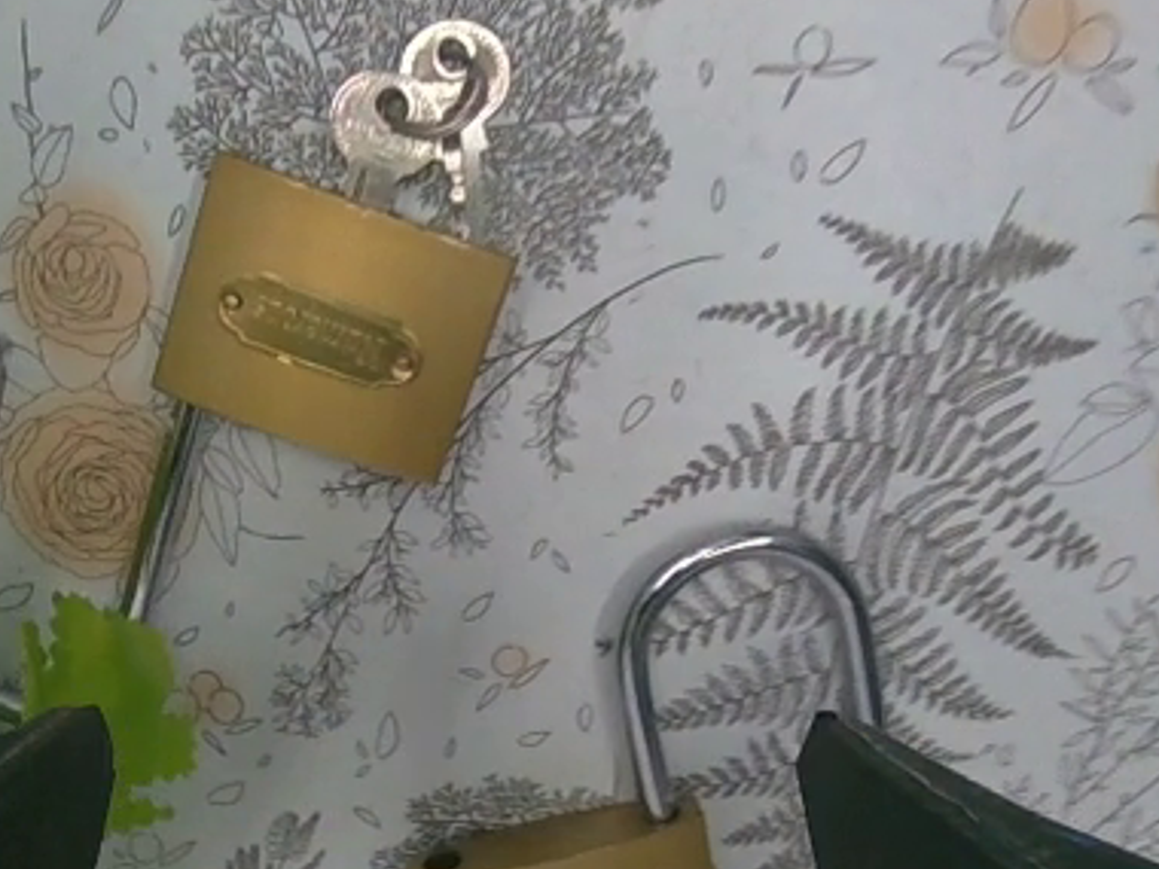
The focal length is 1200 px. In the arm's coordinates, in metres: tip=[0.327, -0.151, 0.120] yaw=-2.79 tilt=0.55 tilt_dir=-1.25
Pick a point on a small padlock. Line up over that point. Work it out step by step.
Small padlock: at (330, 324)
Where the gripper would land: (455, 523)
Gap right in the picture ≈ -0.022 m
Gap up in the picture ≈ 0.042 m
Picture right, in the arm's axes = (cos(yaw), sin(yaw)) = (cos(-2.79), sin(-2.79)) = (-0.939, -0.344)
Picture up, in the arm's axes = (-sin(yaw), cos(yaw)) = (0.344, -0.939)
Move = gap right × picture right + gap up × picture up = -0.022 × (-0.939, -0.344) + 0.042 × (0.344, -0.939) = (0.035, -0.032) m
New position = tip + move = (0.327, -0.151) + (0.035, -0.032) = (0.362, -0.183) m
Length of the move = √(0.035² + (-0.032)²) = 0.047 m
Lined up before the move (within 0.02 m)? 0.047 ≥ 0.02, so no
